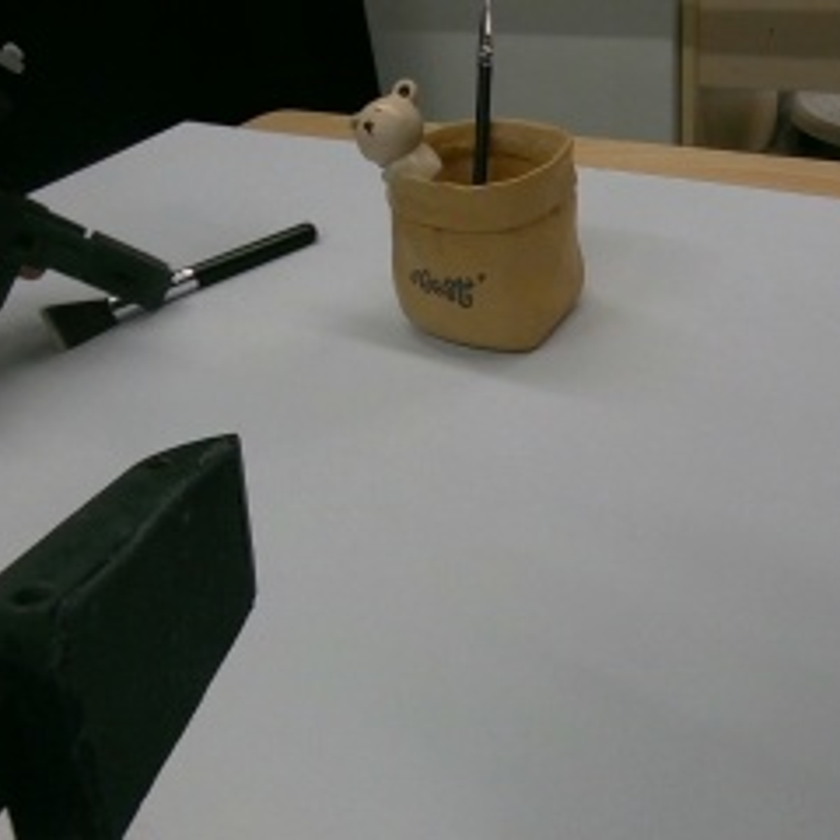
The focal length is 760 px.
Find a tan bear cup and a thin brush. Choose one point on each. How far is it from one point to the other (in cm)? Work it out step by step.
Tan bear cup: pixel (488, 253), depth: about 29.6 cm
Thin brush: pixel (82, 320), depth: about 38.0 cm
Difference across the image: about 20.6 cm
Depth difference = 38.0 - 29.6 = 8.4 cm
Distance = sqrt(difference across the image^2 + depth difference^2) = sqrt(20.6^2 + 8.4^2) = 22.2 cm
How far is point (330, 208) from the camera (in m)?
0.477
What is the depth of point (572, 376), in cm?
31.2
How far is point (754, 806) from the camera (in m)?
0.175
